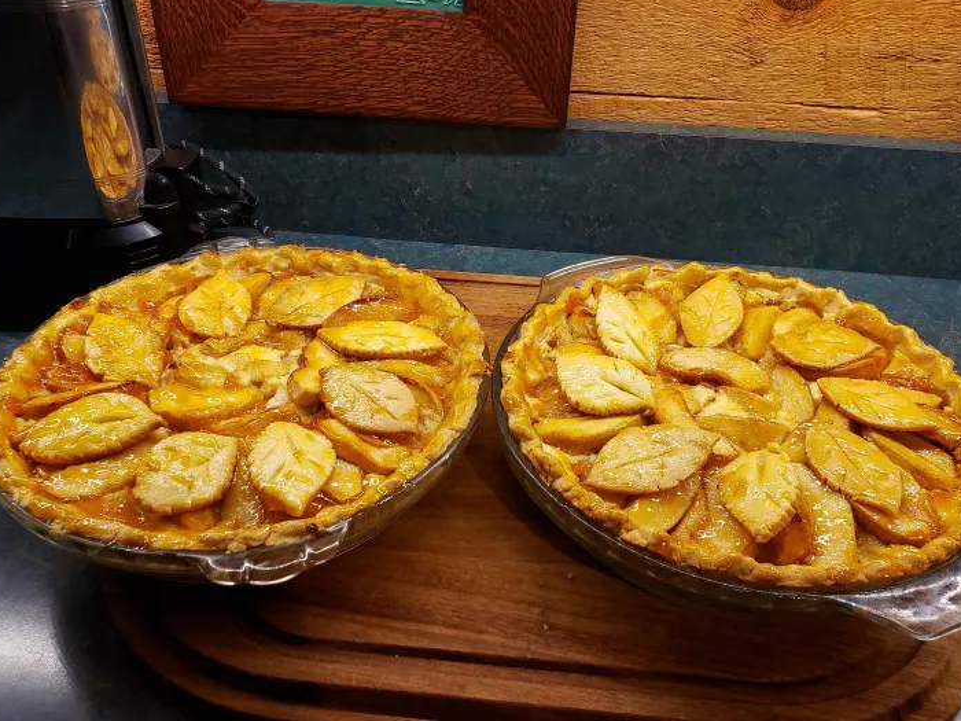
### How much deeper does the spot at pixel 168,283 sit in the image than the leaf-shaped pastry decoration seen at 88,429? [inches]
4.4 inches.

### How far into the scene is the apple pie seen at 234,398, counting from the camera? [inches]
21.0 inches.

### Which would the camera see as farther away: the spot at pixel 849,475 or the spot at pixel 441,67?
The spot at pixel 441,67.

### Distance between the apple pie seen at 234,398 and the leaf-shaped pastry decoration seen at 88,429 please
[inches]
2.7 inches.

### So how far is the spot at pixel 168,283 from the spot at pixel 821,206? [inches]
16.7 inches.

### what is distance of the spot at pixel 821,206 to the camera
[inches]
28.7 inches.

